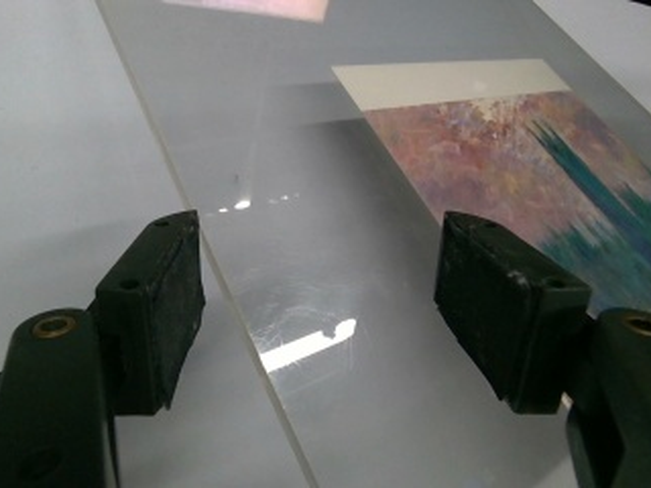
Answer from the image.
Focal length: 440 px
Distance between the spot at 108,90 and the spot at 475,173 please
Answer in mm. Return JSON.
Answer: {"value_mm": 124}
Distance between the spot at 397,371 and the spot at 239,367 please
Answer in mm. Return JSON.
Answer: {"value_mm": 55}
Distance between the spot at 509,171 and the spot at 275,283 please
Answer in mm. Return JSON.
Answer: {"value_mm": 90}
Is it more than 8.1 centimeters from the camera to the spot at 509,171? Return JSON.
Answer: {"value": true}
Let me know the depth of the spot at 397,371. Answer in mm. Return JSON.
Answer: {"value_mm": 151}
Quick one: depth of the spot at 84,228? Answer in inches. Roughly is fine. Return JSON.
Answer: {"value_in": 5}
